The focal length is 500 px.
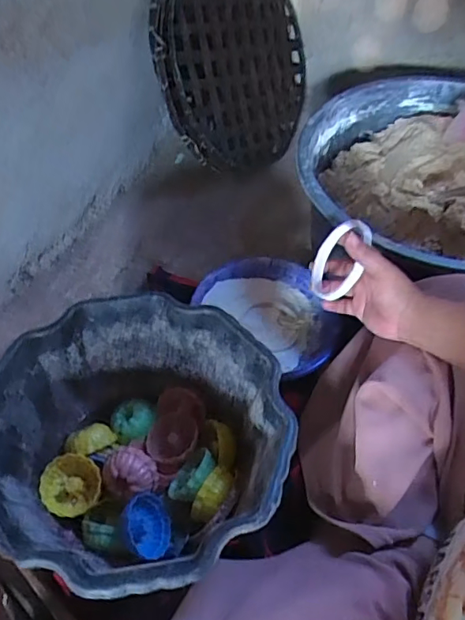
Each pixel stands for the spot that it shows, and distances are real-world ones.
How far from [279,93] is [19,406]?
787 millimetres

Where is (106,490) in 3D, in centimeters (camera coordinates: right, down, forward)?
(-13.1, 18.8, 50.7)

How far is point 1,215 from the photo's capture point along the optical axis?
2.299 ft

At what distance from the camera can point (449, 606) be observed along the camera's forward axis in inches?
14.10

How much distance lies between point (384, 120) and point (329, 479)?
0.595m

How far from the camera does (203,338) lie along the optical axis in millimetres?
533

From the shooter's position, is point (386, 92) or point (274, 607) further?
point (386, 92)

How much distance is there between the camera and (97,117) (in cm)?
79.2

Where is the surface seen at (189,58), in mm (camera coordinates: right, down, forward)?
(-67, -382, 799)

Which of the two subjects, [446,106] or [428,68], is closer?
[446,106]

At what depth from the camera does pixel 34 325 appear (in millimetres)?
769

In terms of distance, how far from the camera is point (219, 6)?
2.773ft

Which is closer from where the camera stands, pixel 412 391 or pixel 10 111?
pixel 412 391

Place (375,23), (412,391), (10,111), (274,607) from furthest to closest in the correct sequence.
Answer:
(375,23), (10,111), (412,391), (274,607)

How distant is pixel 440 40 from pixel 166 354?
728mm

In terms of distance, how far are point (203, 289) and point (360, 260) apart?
31.7cm

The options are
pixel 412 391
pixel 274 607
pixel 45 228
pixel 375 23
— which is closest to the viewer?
pixel 274 607

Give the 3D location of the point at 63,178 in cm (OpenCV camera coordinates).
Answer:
(-26.2, -20.1, 78.1)

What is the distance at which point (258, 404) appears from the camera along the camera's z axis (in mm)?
470

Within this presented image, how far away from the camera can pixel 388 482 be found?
488 millimetres

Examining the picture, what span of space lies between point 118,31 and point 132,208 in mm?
267

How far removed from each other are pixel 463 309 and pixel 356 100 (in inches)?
17.97

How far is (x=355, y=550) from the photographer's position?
0.475m
